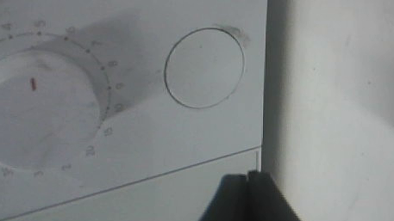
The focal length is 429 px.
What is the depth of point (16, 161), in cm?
14.6
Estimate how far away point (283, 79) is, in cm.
21.7
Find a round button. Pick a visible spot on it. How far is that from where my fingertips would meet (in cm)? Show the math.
Where the fingertips would meet: at (245, 204), depth ≈ 12.0 cm
Round button: at (204, 67), depth ≈ 18.4 cm
Forward = object depth − fingertip depth = 18.4 − 12.0 = 6.4 cm
Right of the fingertips ≈ -1.7 cm
Down from the fingertips ≈ -4.2 cm
Total distance = √(forward² + right² + down²) = √(6.4² + (-1.7)² + (-4.2)²) = 7.8 cm
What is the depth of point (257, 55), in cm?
19.5
